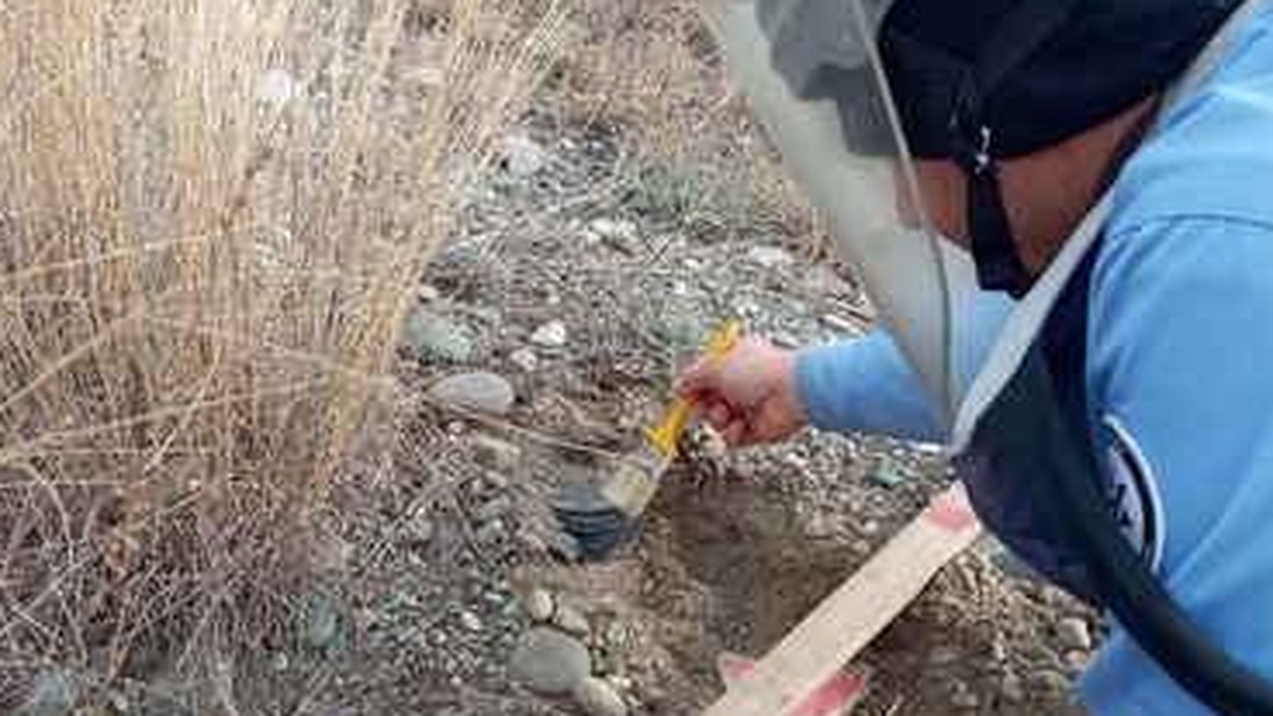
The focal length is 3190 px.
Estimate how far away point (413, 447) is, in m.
2.688
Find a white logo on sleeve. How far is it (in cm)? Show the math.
Pixel: (1132, 492)
Edges: (1108, 416), (1157, 568)
Apparent size = √((1157 − 1108)² + (568 − 416)²) = 160 px
Real size ≈ 8.9 cm
Depth = focal length × real size ÷ apparent size = 3190 × 8.9 ÷ 160 = 177.4 cm
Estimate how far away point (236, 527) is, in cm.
249.6
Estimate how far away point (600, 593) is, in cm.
263.1
